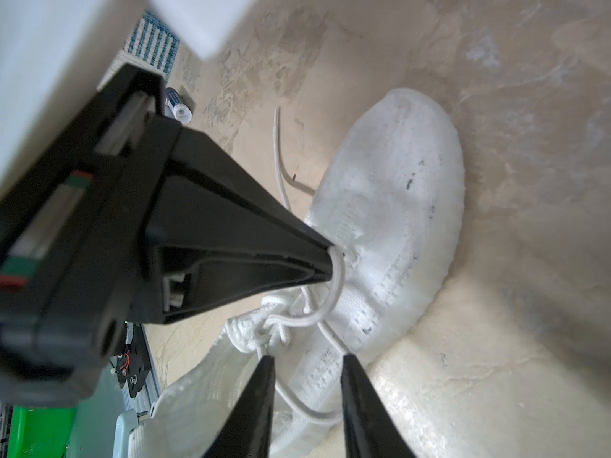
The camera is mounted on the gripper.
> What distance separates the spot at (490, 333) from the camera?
12.9 cm.
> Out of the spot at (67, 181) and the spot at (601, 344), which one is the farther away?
The spot at (601, 344).
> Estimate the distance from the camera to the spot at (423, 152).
13.3 cm.
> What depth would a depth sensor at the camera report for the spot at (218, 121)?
35.4 cm.
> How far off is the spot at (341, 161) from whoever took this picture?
16.0 cm.
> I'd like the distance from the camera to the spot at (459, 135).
14.8 cm.
